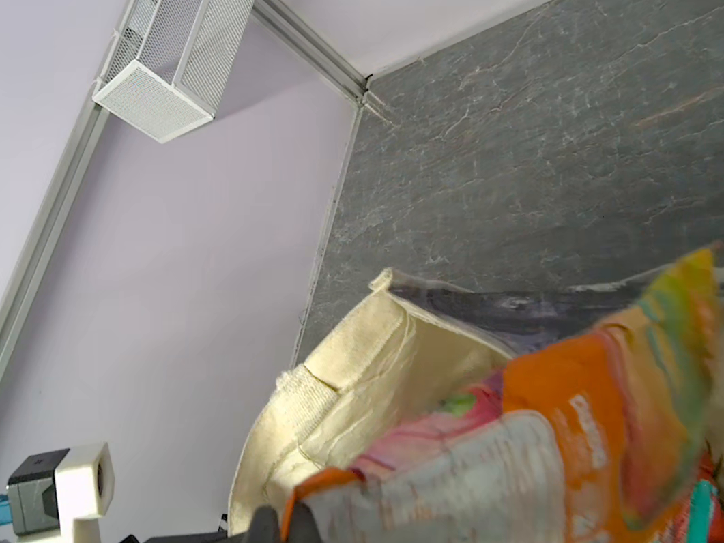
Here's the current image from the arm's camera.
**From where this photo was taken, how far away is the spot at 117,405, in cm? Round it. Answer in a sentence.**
The spot at 117,405 is at a depth of 55 centimetres.

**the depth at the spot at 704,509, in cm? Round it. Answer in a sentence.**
The depth of the spot at 704,509 is 23 centimetres.

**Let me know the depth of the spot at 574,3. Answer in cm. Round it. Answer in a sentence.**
Relative to the camera, the spot at 574,3 sits at a depth of 59 centimetres.

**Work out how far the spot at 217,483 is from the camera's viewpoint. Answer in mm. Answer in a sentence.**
The z-distance from the camera to the spot at 217,483 is 658 millimetres.

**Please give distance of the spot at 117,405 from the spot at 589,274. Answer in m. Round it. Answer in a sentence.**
As the crow flies, the spot at 117,405 to the spot at 589,274 is 0.55 metres.

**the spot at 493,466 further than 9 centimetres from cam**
yep

